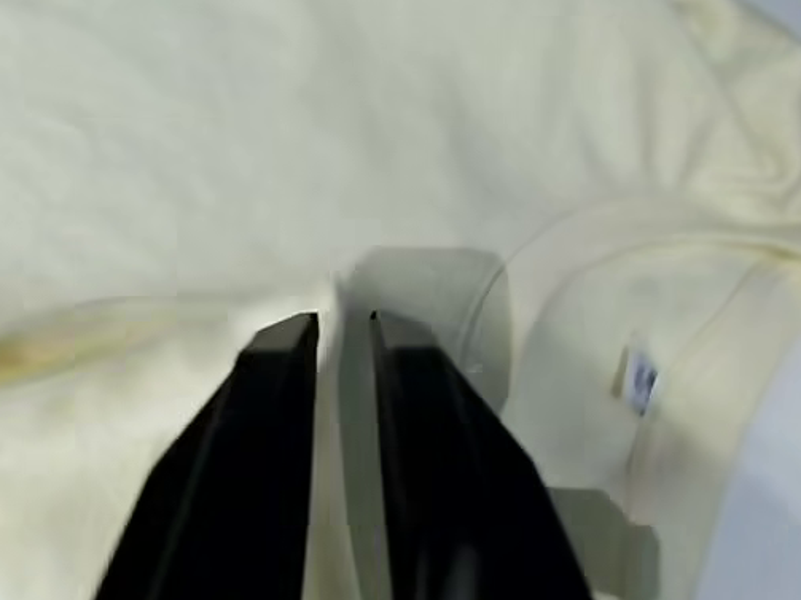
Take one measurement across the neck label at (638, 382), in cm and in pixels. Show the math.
Real size ~ 1.8 cm
Edge pixels: (634, 411), (643, 350)
Size in pixels = sqrt((643 - 634)**2 + (411 - 350)**2) = 62 px
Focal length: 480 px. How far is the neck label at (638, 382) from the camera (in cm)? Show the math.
Distance from the camera = focal length * real size / size in pixels = 480 * 1.8 / 62 = 13.9 cm
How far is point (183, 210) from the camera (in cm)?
13.7
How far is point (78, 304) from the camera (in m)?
0.124
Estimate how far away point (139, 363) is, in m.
0.109
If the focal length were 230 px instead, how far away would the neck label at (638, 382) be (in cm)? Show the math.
Distance from the camera = focal length * real size / size in pixels = 230 * 1.8 / 62 = 6.7 cm
